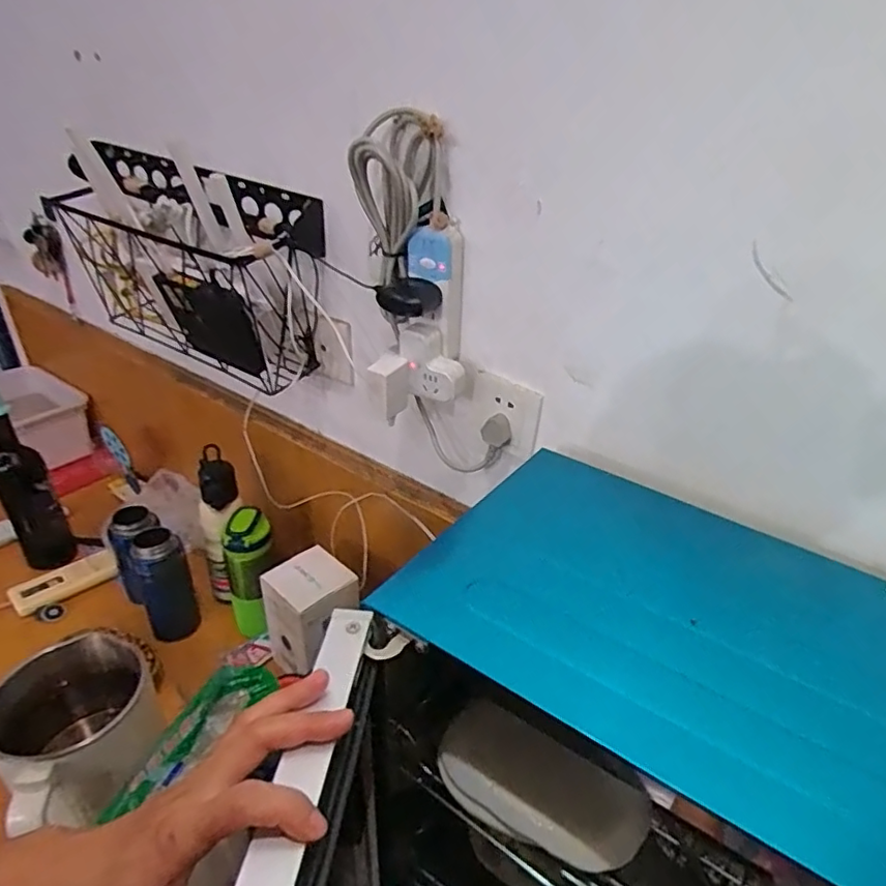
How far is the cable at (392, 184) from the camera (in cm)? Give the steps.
Endpoints: (362, 132), (399, 275)
True size ≈ 15.2 cm
Apparent size = √((399 - 362)² + (275 - 132)²) = 148 px
Focal length ≈ 600 px
Distance = focal length · true size / apparent size = 600 · 15.2 / 148 = 61.6 cm
